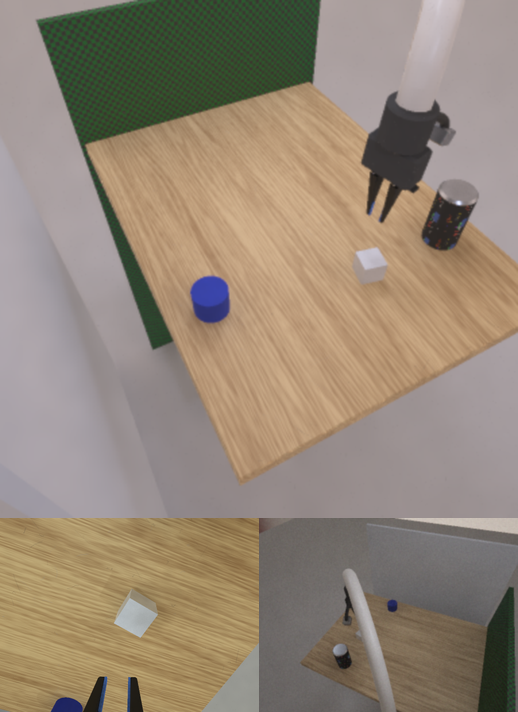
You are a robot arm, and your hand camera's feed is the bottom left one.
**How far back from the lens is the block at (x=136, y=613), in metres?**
0.209 m

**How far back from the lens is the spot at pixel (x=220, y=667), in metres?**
0.286 m

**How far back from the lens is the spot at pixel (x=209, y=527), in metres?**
0.199 m

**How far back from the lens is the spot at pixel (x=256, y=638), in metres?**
0.258 m

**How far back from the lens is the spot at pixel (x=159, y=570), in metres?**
0.224 m

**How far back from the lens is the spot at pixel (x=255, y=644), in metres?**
0.262 m

